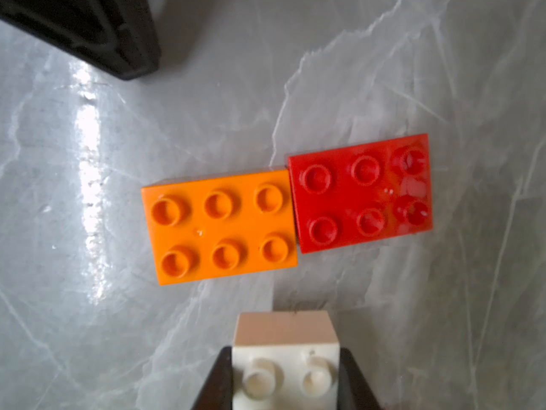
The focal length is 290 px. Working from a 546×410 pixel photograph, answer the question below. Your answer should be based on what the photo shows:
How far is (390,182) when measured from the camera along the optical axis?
0.095m

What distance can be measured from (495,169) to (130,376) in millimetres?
175

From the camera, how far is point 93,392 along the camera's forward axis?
12.7 centimetres

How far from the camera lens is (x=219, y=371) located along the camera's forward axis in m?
0.082

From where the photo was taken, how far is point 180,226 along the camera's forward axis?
0.095 m

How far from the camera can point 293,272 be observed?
0.120 meters

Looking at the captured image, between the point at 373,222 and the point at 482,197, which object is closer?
the point at 373,222

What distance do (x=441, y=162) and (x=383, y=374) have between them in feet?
0.306

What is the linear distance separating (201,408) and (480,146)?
0.131 metres

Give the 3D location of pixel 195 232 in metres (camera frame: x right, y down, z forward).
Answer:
(-0.025, 0.008, 0.095)

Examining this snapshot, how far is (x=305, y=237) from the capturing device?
9.6 cm

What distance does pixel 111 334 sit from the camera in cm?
12.2

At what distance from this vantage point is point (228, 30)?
10.3cm

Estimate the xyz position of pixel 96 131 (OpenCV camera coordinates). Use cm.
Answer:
(-6.4, -2.5, 10.7)

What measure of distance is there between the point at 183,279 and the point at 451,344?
4.87 inches

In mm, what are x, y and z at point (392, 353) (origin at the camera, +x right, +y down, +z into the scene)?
(55, 64, 130)

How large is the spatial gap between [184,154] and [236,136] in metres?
0.021

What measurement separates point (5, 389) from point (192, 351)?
7.7 centimetres

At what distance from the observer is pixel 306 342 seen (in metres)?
0.085

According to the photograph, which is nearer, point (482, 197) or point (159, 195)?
point (159, 195)
